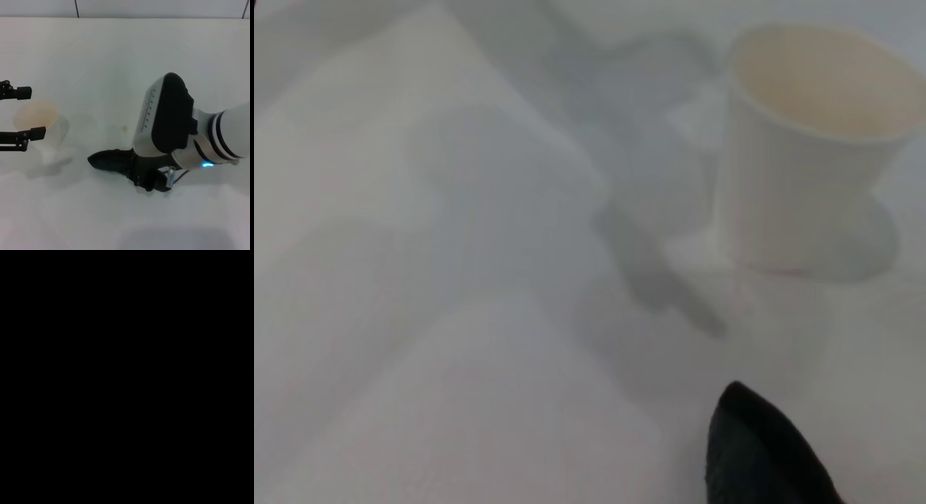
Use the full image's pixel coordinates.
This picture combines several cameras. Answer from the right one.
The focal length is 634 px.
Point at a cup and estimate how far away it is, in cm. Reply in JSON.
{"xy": [805, 147], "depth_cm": 21.6}
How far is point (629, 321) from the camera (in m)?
0.25
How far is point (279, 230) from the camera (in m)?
0.27
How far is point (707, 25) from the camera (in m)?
0.39
